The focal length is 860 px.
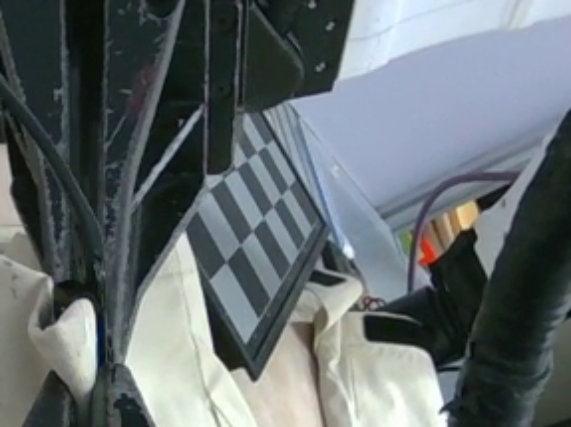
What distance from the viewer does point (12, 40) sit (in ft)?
0.58

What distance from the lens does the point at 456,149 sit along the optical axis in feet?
3.31

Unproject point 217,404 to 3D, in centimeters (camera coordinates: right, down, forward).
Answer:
(-3.0, 8.2, 36.9)

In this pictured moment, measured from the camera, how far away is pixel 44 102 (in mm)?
179

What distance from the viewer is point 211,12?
0.22 metres

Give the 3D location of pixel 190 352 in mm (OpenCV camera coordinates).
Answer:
(-41, 59, 363)

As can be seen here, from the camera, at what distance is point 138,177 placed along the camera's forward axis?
0.19 metres

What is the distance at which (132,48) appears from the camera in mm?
181

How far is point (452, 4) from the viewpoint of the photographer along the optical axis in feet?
1.18

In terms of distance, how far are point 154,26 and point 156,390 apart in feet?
0.61

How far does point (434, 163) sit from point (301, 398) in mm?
537

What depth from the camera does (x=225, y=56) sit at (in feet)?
0.73

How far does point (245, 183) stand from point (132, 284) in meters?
0.37

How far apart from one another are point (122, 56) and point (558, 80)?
845 mm

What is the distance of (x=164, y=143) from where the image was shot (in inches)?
8.13

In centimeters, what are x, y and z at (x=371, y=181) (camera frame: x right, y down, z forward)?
(8.9, -3.4, 101.8)

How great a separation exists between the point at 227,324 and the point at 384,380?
8.21 inches

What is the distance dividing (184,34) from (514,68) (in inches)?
30.72
